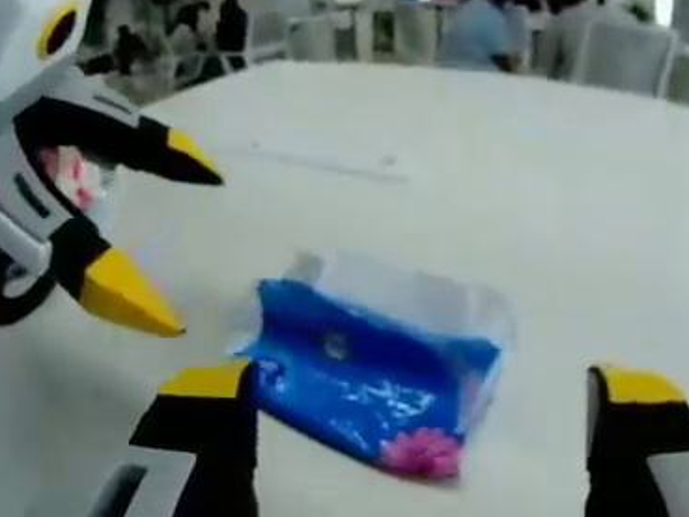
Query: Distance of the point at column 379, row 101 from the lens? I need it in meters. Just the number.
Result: 0.639
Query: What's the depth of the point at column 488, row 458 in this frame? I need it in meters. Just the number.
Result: 0.162
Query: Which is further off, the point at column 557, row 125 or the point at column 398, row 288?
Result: point at column 557, row 125
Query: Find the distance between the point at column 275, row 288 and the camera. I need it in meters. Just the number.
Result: 0.208
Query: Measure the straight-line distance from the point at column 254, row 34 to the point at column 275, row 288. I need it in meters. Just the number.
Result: 3.398
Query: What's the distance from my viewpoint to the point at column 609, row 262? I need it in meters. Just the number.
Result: 0.253
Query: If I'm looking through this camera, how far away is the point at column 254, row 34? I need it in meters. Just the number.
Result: 2.933
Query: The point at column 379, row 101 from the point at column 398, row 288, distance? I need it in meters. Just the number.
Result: 0.527
